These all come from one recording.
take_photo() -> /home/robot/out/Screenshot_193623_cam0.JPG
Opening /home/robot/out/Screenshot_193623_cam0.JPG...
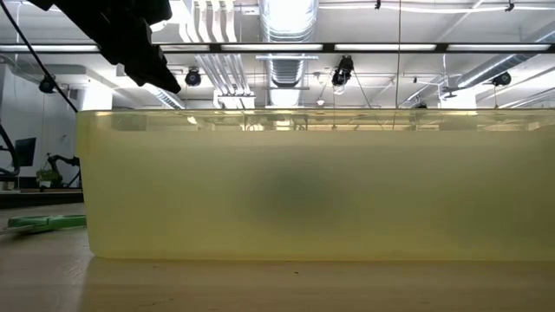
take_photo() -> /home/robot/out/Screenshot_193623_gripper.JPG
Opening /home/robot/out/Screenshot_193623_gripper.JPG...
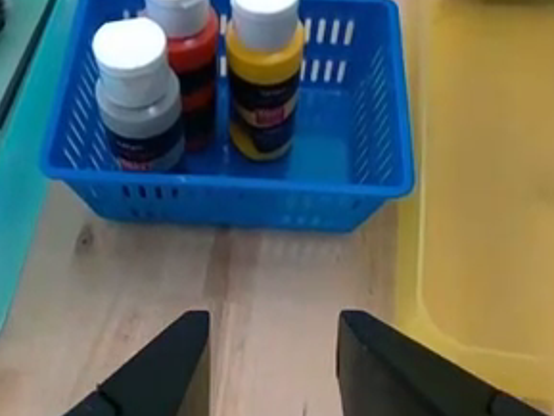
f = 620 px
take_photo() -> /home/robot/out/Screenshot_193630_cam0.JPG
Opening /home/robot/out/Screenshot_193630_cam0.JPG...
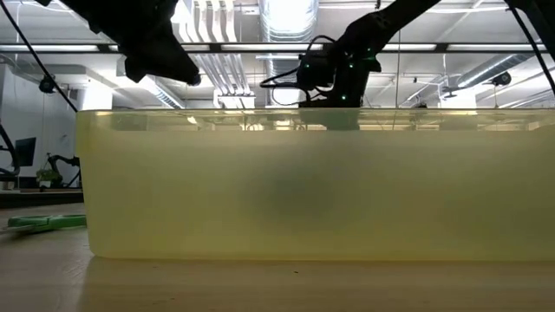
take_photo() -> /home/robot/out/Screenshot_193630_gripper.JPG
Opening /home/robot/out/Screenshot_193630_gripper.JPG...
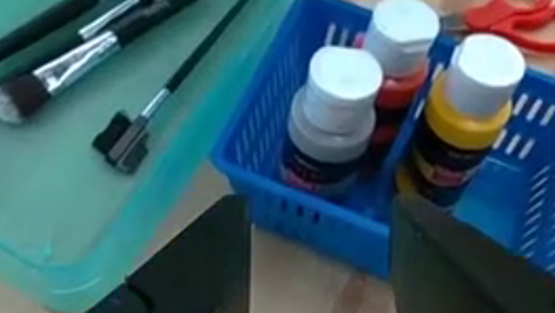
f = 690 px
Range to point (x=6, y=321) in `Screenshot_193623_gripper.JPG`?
Roughly 270 millimetres.
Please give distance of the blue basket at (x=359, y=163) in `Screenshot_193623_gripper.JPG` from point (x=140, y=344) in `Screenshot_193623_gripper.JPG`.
138 millimetres or so.
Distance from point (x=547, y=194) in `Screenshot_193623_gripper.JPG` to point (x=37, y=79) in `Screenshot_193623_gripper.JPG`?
It's about 254 millimetres.
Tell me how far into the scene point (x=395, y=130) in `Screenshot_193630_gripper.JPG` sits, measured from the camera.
The depth is 310 millimetres.
